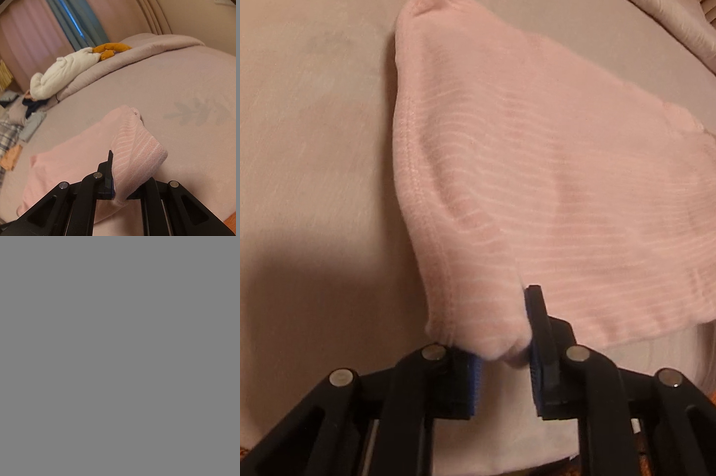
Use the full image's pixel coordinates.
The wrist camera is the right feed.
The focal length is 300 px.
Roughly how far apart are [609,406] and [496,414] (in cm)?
8.6

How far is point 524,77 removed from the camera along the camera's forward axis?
0.618ft

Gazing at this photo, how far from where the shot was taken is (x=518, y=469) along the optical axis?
0.123 meters

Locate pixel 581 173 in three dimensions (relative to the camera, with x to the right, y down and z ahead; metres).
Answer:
(0.065, -0.040, 0.179)

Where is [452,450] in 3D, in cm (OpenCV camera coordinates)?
(-1.4, 9.7, 11.4)

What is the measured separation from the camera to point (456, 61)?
0.522 ft

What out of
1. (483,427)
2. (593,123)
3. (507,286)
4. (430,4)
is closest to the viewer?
(507,286)

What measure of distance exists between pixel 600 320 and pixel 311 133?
0.585ft

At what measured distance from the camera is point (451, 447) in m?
0.114

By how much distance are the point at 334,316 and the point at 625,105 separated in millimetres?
272

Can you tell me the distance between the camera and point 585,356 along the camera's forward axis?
2.95 inches

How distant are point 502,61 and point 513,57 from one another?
15 millimetres

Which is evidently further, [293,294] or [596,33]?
[596,33]

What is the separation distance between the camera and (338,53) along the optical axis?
0.153m

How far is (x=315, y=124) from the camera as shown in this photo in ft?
0.444

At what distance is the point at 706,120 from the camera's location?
0.372m

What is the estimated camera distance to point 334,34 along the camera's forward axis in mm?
156

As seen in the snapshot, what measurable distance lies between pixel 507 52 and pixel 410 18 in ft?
0.251

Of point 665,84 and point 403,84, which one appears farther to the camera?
point 665,84

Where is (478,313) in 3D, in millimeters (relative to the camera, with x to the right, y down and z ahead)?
(0, 22, 88)

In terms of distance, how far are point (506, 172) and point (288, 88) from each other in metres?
0.135

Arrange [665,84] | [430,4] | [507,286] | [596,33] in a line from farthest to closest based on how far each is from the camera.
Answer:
[665,84], [596,33], [430,4], [507,286]

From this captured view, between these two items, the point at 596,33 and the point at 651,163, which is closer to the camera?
the point at 651,163
